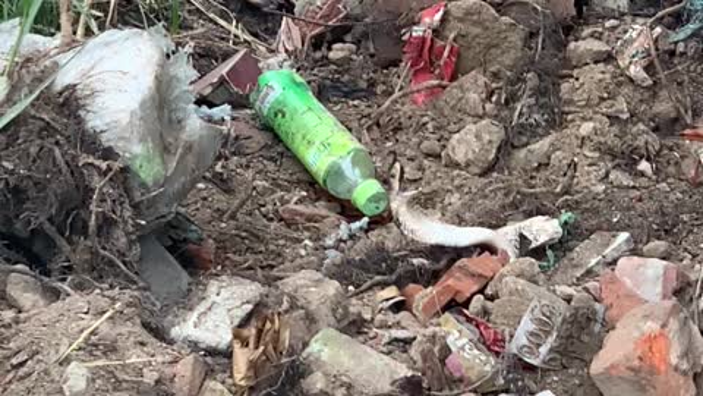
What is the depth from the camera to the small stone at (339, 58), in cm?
383.0
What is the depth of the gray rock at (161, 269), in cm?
257.4
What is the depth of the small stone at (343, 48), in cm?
386.1
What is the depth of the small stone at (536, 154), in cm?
331.1
